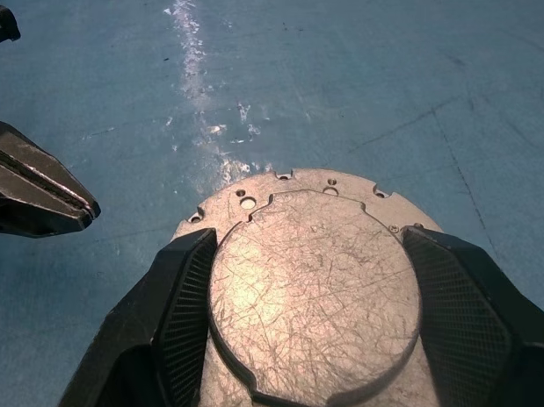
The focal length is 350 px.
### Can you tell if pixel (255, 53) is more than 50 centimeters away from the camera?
no

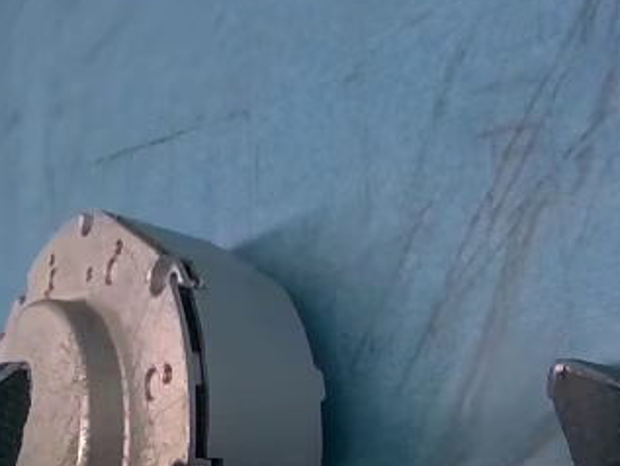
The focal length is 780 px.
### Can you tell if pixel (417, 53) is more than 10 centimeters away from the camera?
yes

